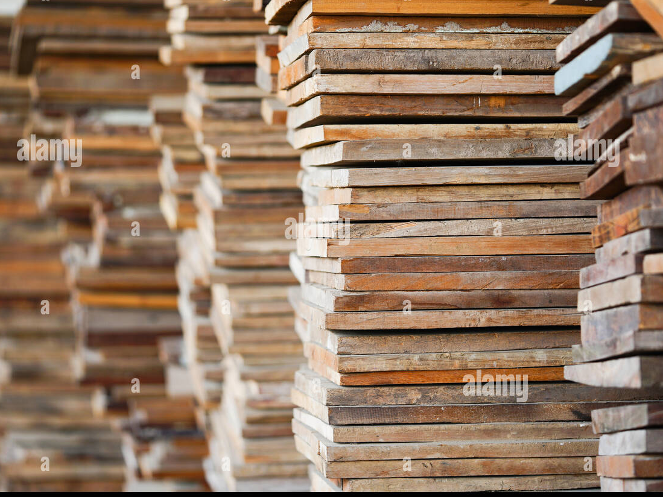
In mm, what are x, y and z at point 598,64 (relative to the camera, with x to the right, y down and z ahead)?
(723, -499, 3004)

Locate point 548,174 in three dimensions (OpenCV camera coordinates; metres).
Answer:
(0.76, -0.26, 3.86)

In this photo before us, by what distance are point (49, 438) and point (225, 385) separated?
439 cm

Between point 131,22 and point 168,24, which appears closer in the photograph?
point 168,24

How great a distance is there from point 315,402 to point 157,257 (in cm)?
438

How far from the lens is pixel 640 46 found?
9.49ft

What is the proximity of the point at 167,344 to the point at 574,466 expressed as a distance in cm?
502

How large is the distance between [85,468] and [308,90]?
7109mm

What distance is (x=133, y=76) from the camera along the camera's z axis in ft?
24.8

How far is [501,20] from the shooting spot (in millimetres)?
3929

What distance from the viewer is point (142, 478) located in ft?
27.4

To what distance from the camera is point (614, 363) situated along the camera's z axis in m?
3.06

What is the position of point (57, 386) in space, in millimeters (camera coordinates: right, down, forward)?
(-2617, 1317, 10511)

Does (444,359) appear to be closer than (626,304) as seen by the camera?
No

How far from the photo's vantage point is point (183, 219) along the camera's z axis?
22.2ft

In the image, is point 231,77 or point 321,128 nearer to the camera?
point 321,128

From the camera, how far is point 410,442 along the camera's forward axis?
12.4 feet

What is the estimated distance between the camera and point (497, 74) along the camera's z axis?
3.89 meters

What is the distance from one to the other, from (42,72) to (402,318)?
4.77m

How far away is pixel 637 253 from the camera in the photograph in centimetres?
299

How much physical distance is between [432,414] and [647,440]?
0.94 meters
